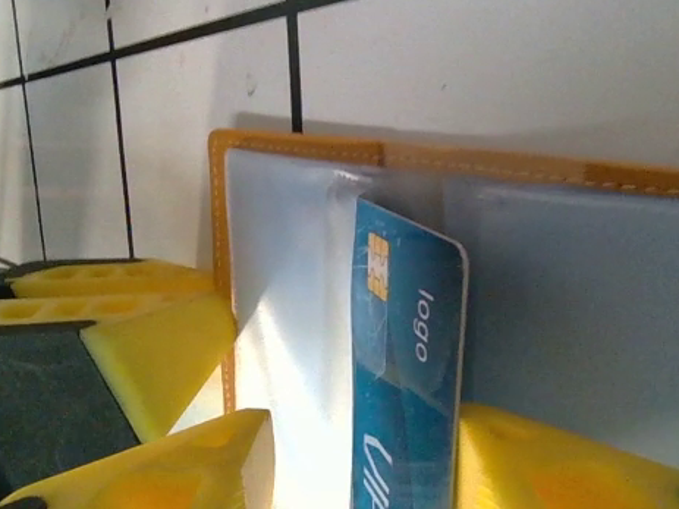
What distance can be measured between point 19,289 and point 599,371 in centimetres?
15.4

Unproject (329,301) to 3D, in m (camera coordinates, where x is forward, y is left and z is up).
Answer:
(0.135, 0.002, -0.011)

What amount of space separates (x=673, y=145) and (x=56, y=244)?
26.9cm

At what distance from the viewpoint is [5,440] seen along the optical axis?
0.447 feet

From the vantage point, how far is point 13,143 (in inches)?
11.79

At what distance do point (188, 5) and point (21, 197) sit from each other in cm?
19.1

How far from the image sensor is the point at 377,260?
0.356 feet

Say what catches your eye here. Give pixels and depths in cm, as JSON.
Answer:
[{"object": "credit card", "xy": [405, 351], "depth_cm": 10.2}]

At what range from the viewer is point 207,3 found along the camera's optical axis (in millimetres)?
161

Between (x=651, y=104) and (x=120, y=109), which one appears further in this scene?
(x=120, y=109)

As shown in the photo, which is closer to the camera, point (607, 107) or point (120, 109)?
point (607, 107)

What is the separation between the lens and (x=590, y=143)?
94mm

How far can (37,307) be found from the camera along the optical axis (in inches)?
5.83

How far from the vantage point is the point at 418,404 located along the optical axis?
0.101 meters

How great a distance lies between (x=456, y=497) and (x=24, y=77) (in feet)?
0.914

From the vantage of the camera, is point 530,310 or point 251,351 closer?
point 530,310

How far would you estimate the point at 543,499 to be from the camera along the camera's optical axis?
65 millimetres

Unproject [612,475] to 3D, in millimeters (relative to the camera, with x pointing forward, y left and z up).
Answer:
(69, -32, -26)
